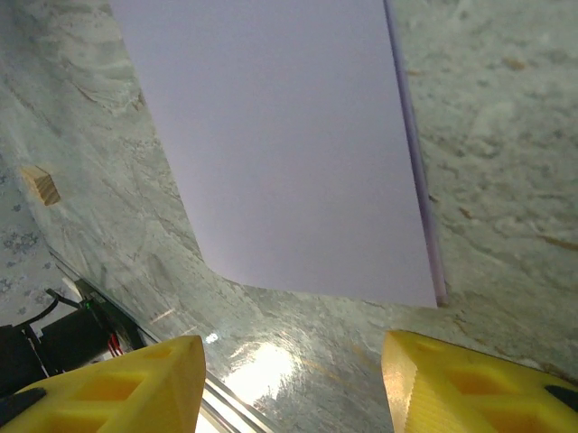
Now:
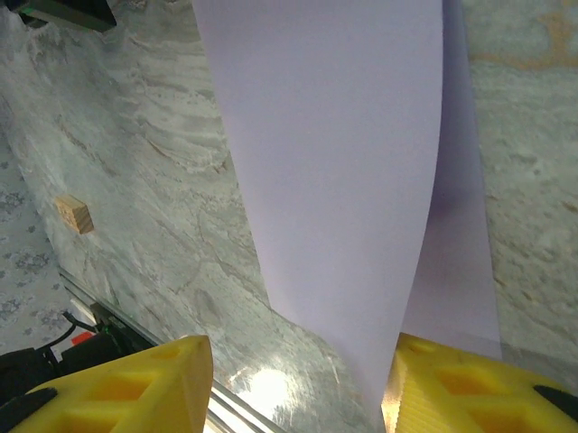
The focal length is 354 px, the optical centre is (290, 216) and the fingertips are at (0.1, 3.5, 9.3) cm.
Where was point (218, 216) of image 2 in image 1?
[147, 165]
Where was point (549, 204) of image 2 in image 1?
[485, 63]
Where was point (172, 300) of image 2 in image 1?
[133, 269]
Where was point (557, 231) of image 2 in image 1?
[497, 107]
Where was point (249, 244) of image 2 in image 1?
[178, 192]
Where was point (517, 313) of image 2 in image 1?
[455, 240]
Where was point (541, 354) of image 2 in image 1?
[488, 295]
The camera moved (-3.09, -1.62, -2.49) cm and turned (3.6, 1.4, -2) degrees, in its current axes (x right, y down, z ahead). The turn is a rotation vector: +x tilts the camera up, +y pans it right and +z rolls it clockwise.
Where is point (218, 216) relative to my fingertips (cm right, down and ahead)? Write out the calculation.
Same point in image 1: (147, 165)
Lens distortion: small
With the camera's turn undone = (147, 165) rotated by (-3.6, -1.4, 2) degrees = (139, 182)
Shift in x = 139 - 218 = -79 px
Pixels from centre = 139 - 290 = -151 px
Depth = (focal length · move right - pixels from centre · move ahead) / shift = (354 · (-3.09) - (-151) · (-2.49)) / (-79) = (-1093.86 - 375.99) / (-79) = -1469.85 / (-79) = 18.6 cm
Right of the camera = (x - centre x) · depth / focal length = (218 - 290) · 18.6 / 354 = -3.8 cm
Down from the camera = (y - centre y) · depth / focal length = (216 - 216) · 18.6 / 354 = 0.0 cm
Offset = (right, down, depth) - fingertips = (-3.8, 0.0, 18.6) - (0.1, 3.5, 9.3) = (-3.9, -3.5, 9.3) cm
If I closed now, would that point be between the fingertips? no
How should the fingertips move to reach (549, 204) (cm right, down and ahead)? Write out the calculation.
Same point in image 1: (485, 63)
Lens distortion: small
With the camera's turn undone = (485, 63) rotated by (-3.6, -1.4, 2) degrees = (474, 97)
Shift in y = 97 - 204 = -107 px
Pixels from centre = 97 - 216 = -119 px
Depth = (focal length · move down - pixels from centre · move ahead) / shift = (354 · (-1.62) - (-119) · (-2.49)) / (-107) = (-573.48 - 296.31) / (-107) = -869.79 / (-107) = 8.1 cm
Right of the camera = (x - centre x) · depth / focal length = (549 - 290) · 8.1 / 354 = 5.9 cm
Down from the camera = (y - centre y) · depth / focal length = (204 - 216) · 8.1 / 354 = -0.3 cm
Offset = (right, down, depth) - fingertips = (5.9, -0.3, 8.1) - (0.1, 3.5, 9.3) = (5.8, -3.8, -1.2) cm
If I closed now, would that point be between the fingertips? no
